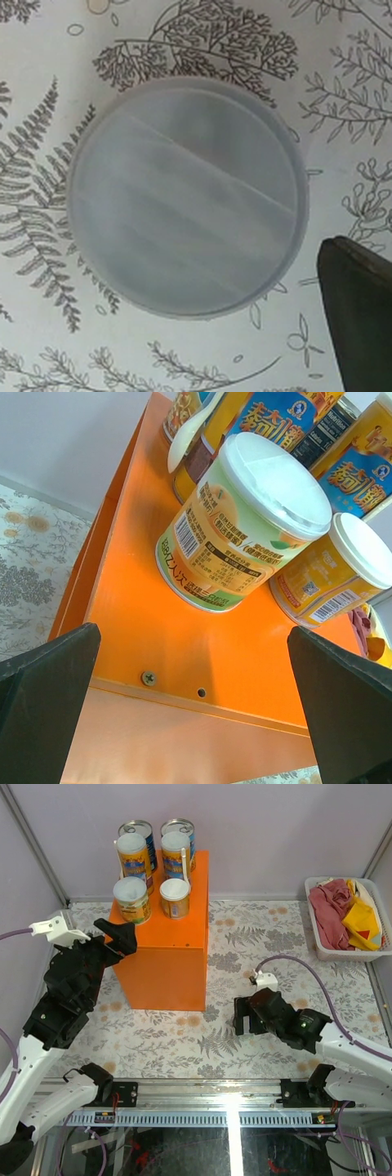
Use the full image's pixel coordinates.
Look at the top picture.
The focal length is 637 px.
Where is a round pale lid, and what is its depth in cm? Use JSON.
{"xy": [187, 198], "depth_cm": 17.5}
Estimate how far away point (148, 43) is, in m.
0.242
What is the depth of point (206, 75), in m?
0.239
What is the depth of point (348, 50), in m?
0.227
